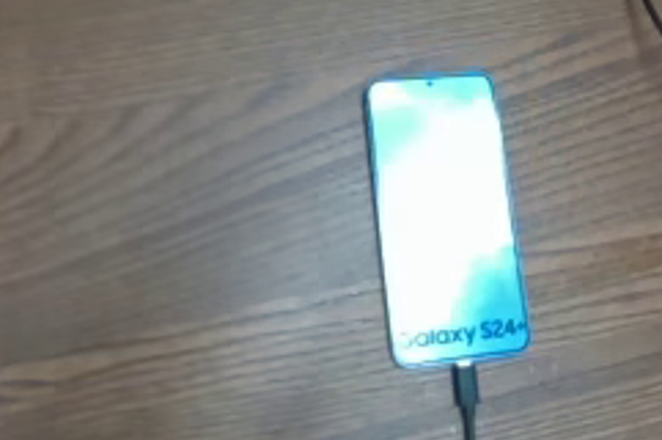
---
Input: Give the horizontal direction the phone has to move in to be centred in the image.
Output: Left
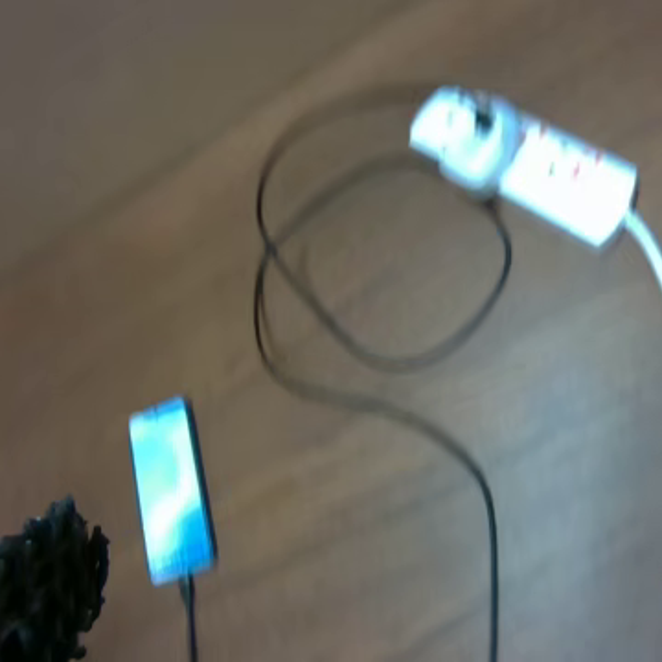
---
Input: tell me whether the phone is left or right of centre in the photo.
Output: Left
